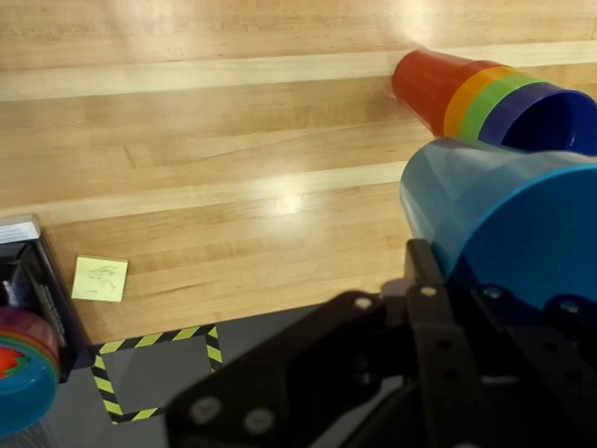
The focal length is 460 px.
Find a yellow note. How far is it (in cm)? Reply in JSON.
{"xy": [101, 272], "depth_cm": 51.4}
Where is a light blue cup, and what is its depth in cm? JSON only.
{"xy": [562, 223], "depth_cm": 21.4}
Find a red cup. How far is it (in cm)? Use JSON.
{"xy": [432, 72], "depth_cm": 42.3}
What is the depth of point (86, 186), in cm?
47.4
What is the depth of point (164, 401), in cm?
192.1
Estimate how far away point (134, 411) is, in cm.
190.0
